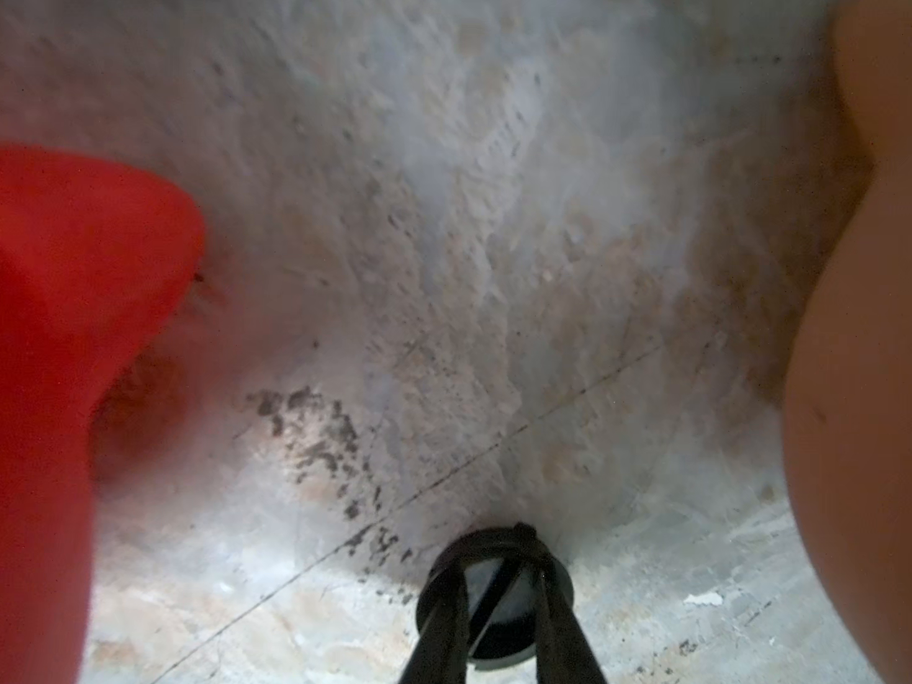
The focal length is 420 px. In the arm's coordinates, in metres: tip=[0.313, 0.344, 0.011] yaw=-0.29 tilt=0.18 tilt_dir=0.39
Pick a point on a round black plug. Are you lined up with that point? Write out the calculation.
Round black plug: at (490, 632)
Where the gripper would land: (494, 601)
Error right in the image: about -0.001 m
Error up in the image: about -0.009 m
Image right, in the arm's axes = (cos(yaw), sin(yaw)) = (cos(-0.29), sin(-0.29)) = (0.958, -0.286)
Image up, in the arm's axes = (-sin(yaw), cos(yaw)) = (0.286, 0.958)
Move = error right * image right + error up * image up = -0.001 * (0.958, -0.286) + (-0.009) * (0.286, 0.958) = (-0.004, -0.008) m
Goal = tip + move = (0.313, 0.344) + (-0.004, -0.008) = (0.309, 0.336) m
Length of the move = sqrt((-0.004)^2 + (-0.008)^2) = 0.009 m
Lined up (within 0.02 m)? 0.009 < 0.02, so yes
